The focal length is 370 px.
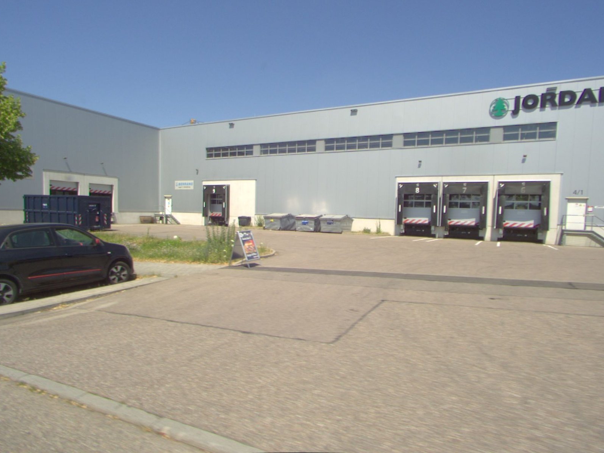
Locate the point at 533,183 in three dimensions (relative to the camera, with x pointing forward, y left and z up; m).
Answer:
(27.28, -16.84, 3.00)

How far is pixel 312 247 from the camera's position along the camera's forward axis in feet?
55.1

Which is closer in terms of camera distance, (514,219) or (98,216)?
(98,216)

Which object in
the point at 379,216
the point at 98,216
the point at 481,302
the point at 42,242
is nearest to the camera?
the point at 481,302

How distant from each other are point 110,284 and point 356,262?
6672mm

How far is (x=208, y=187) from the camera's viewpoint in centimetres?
4158

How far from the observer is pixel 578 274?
8.61 m

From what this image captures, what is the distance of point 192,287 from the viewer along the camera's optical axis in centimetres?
798

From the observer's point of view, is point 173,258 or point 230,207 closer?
point 173,258

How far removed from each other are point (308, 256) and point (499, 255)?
7292 millimetres

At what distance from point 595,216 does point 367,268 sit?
25.1 metres

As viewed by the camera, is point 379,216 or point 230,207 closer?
point 379,216

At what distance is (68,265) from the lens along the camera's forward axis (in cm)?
796

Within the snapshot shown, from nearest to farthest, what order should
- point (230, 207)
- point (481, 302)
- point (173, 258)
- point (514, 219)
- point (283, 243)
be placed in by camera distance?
point (481, 302), point (173, 258), point (283, 243), point (514, 219), point (230, 207)

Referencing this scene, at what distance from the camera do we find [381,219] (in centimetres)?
3314

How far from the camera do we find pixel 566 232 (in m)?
25.8

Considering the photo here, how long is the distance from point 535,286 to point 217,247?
9.27 metres

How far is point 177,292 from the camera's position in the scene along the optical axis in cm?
753

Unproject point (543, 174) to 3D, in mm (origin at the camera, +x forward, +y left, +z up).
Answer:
(27481, -17648, 3657)

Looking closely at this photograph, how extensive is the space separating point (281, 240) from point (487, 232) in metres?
17.9

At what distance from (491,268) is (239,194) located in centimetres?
3318

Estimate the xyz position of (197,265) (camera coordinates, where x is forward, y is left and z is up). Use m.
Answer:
(11.25, 3.20, -1.16)

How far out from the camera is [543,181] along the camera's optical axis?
26969mm
